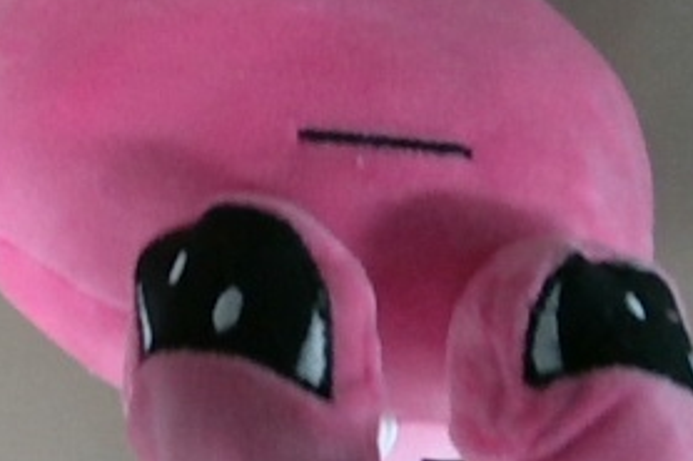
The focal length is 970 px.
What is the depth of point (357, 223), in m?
0.18
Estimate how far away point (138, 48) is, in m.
0.21
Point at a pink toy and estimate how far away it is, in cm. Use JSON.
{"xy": [280, 160], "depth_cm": 18.8}
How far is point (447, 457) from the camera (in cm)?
19.6
